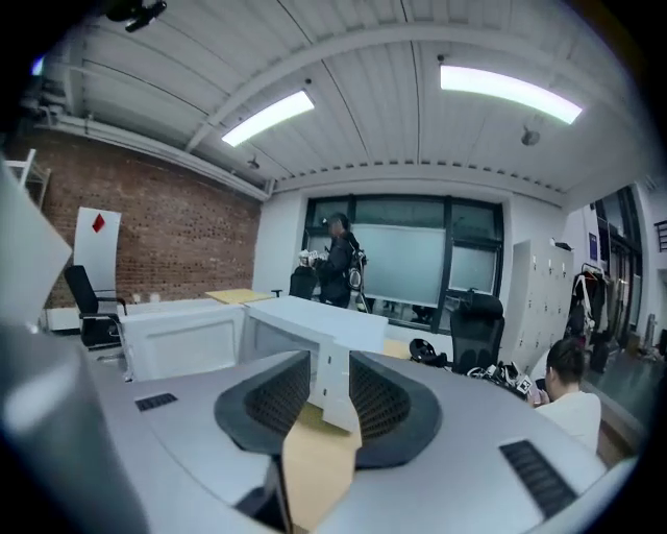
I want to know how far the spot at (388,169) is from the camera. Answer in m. 2.18
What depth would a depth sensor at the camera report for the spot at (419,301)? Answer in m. 2.38
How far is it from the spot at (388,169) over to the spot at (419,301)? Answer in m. 2.21
